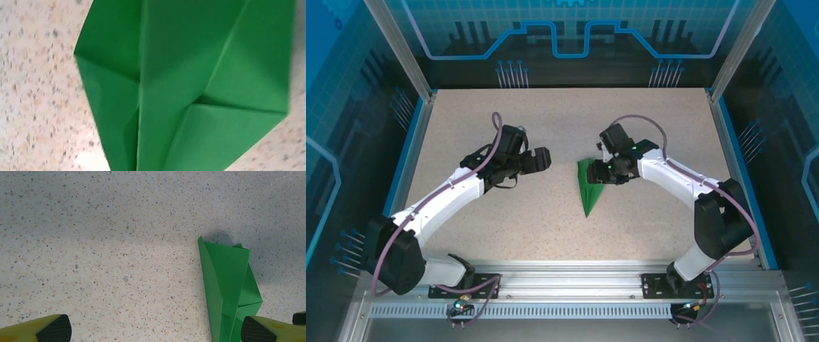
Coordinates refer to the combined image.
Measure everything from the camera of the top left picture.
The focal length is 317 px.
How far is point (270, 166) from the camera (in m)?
0.170
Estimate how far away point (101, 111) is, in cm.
16.0
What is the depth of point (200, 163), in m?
0.169
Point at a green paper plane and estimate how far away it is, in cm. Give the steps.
Location: (196, 49)
Opposite edges: (76, 46), (289, 72)
Span in pixels = sqrt((289 - 76)**2 + (72 - 46)**2) = 215 px
Physical span ~ 9.8 cm
Distance from the camera = focal length * physical span / span in pixels = 317 * 9.8 / 215 = 14.4 cm
